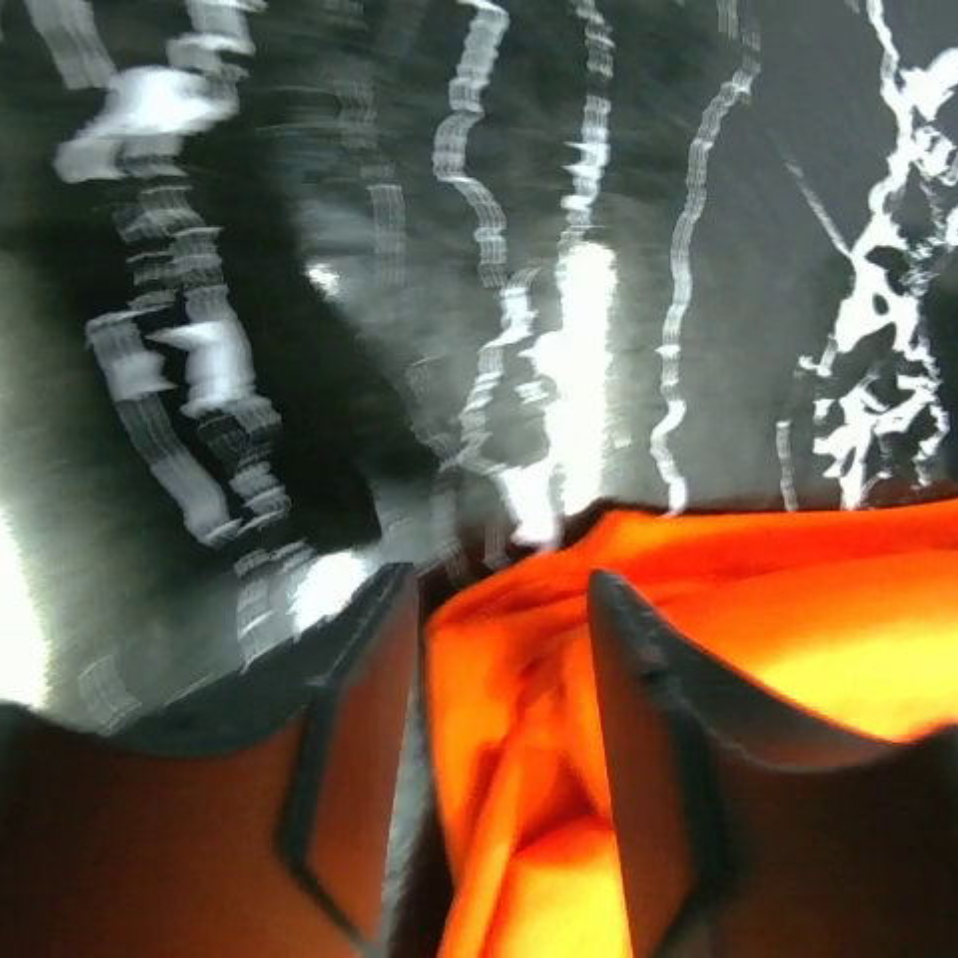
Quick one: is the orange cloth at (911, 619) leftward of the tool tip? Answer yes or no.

No

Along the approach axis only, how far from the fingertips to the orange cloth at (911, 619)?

About 2.1 centimeters

